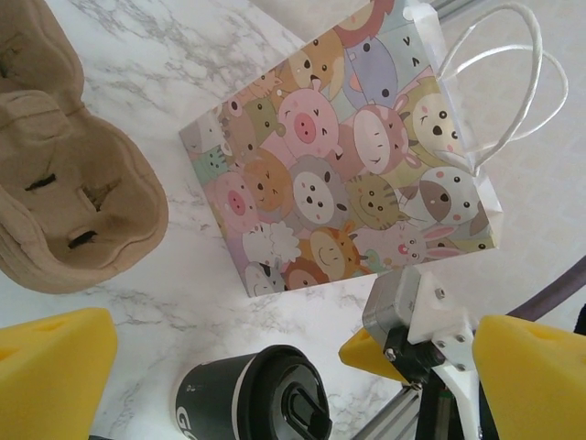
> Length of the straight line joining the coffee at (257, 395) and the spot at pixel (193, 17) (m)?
0.462
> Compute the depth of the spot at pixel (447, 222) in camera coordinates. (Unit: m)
0.279
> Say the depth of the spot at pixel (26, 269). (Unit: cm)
20.1
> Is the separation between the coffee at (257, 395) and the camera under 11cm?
No
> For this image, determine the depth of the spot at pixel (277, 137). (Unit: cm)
33.1
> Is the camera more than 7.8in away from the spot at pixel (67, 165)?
Yes
